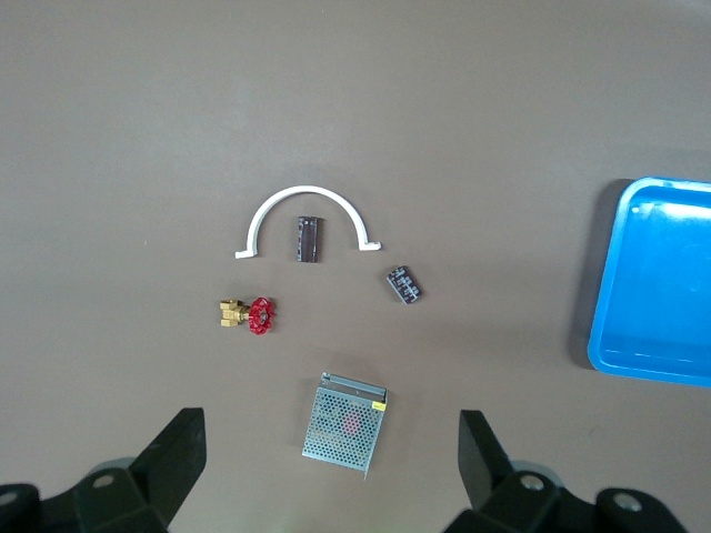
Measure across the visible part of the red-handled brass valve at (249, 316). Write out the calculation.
True size: about 7.3 cm
Edge pixels: (222, 318), (273, 315)
Size in the image = sqrt((273 - 222)^2 + (318 - 315)^2) = 51 px
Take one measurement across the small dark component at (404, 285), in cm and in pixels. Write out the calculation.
True size: about 5.1 cm
Edge pixels: (394, 269), (415, 301)
Size in the image = sqrt((415 - 394)^2 + (301 - 269)^2) = 38 px
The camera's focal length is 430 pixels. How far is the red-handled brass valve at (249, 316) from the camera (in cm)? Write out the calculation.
Distance = focal length * true size / size in the image = 430 * 7.3 / 51 = 61.5 cm
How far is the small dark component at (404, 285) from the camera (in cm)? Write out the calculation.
Distance = focal length * true size / size in the image = 430 * 5.1 / 38 = 57.7 cm
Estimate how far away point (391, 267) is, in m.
0.605
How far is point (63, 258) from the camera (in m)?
0.634
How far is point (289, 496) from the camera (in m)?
0.671
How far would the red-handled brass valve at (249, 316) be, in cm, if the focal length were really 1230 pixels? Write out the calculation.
Distance = focal length * true size / size in the image = 1230 * 7.3 / 51 = 176.1 cm
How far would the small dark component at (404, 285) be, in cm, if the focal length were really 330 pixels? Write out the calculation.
Distance = focal length * true size / size in the image = 330 * 5.1 / 38 = 44.3 cm
